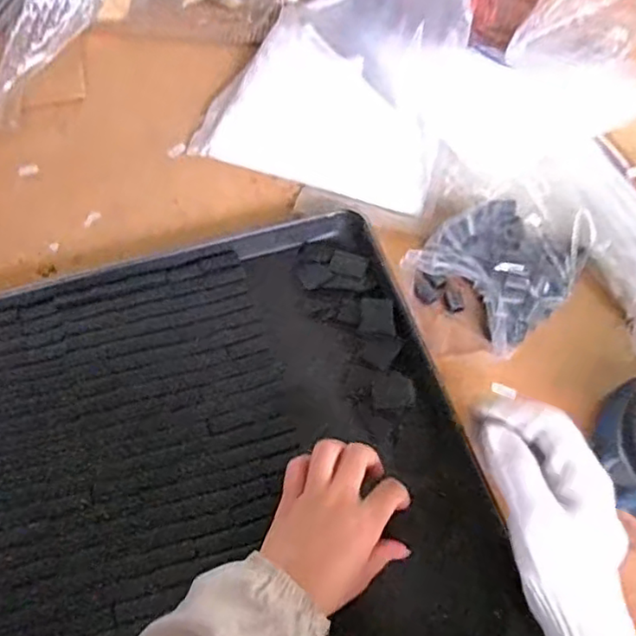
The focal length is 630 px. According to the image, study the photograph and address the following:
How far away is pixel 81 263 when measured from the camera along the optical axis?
568 mm

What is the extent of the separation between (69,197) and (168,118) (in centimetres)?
13.7

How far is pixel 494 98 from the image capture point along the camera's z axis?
0.649 metres

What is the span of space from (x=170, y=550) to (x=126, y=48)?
55.2cm

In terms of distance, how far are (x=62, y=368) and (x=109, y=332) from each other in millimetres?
49

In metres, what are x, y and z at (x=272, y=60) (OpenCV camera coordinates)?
(-0.051, -0.259, 0.670)

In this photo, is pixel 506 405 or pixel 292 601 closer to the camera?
pixel 292 601

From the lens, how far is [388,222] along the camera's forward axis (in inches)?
24.02

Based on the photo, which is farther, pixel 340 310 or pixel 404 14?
pixel 404 14

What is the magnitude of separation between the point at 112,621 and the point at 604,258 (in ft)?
1.673

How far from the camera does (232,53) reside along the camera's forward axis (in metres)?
0.718

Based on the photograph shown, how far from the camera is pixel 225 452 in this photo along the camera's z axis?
1.568 ft

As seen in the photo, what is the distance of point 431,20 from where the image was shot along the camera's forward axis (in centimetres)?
63.6

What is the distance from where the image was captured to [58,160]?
63.6 cm

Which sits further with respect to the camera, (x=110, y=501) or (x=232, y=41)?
(x=232, y=41)

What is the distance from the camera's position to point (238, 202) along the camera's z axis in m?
0.627

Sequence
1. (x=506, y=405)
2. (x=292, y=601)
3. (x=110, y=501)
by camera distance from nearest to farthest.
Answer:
(x=292, y=601) < (x=506, y=405) < (x=110, y=501)

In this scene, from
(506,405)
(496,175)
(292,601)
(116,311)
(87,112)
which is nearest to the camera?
(292,601)

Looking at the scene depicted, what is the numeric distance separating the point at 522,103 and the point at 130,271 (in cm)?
41.1

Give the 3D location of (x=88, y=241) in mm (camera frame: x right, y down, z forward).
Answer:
(-218, -69, 582)

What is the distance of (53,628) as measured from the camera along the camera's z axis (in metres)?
0.404

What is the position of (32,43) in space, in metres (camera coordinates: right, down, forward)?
(-0.273, -0.256, 0.600)

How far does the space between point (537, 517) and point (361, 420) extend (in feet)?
0.583
